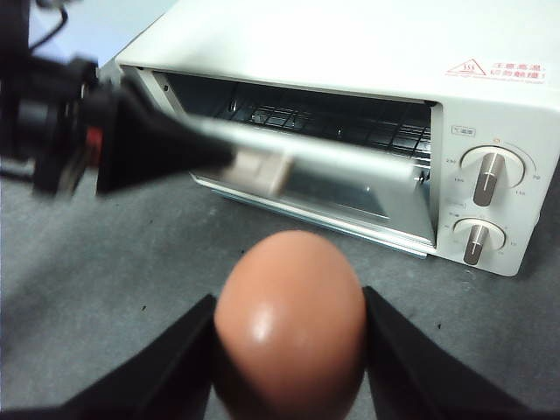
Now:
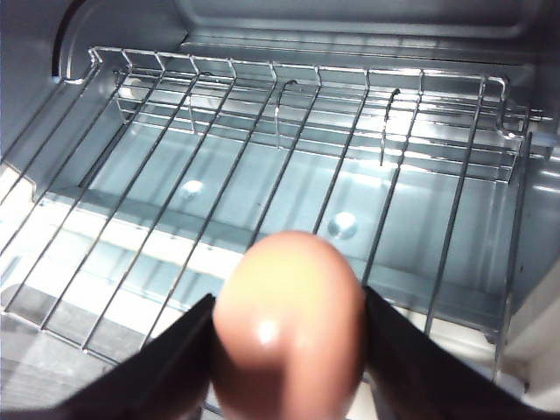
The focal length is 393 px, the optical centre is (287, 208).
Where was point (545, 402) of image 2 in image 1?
[444, 254]
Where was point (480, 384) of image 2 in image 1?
on the gripper
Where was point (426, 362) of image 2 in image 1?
on the gripper
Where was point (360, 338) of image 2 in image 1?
on the gripper
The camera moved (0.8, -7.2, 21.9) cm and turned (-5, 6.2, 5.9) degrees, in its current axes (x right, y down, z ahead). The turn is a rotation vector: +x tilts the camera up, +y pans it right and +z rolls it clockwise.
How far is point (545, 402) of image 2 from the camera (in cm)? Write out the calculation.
In image 1: (444, 254)
Lens distortion: small
Without the rotation = (444, 254) rotated by (5, -6.2, -5.9) degrees = (398, 205)
Disparity in y = 205 - 402 = -197 px
Pixels from centre = 205 - 208 = -3 px
Depth = (focal length * move down - pixels from centre * move ahead) / disparity = (393 * (-7.2) - (-3) * 21.9) / (-197) = (-2829.6 - (-65.7)) / (-197) = -2763.9 / (-197) = 14.0 cm
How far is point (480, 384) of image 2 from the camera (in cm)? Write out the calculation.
In image 1: it moves with the camera, so can't triangulate
Estimated depth ≈ 7.2 cm
